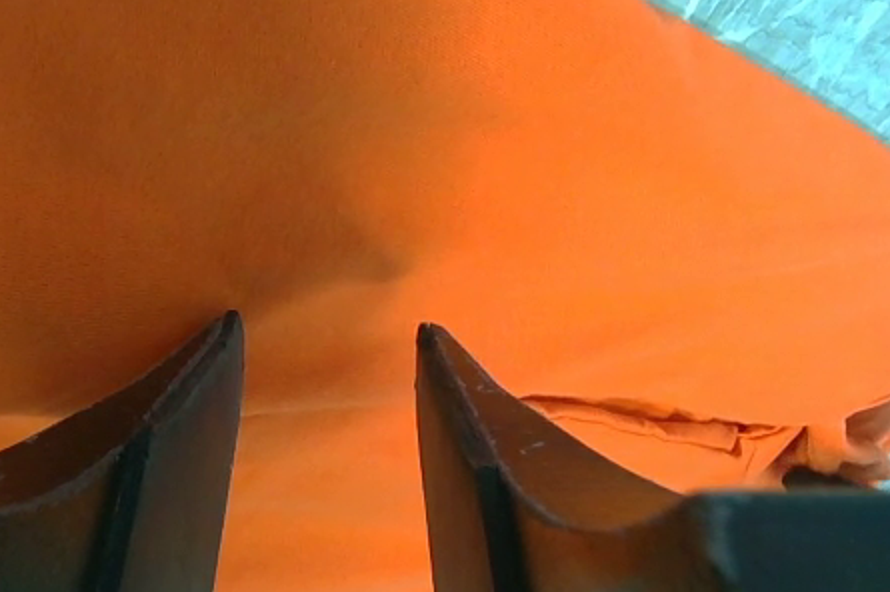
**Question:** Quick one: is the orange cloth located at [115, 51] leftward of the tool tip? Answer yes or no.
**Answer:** Yes.

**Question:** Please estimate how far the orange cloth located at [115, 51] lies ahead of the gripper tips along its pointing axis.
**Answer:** 15 millimetres.

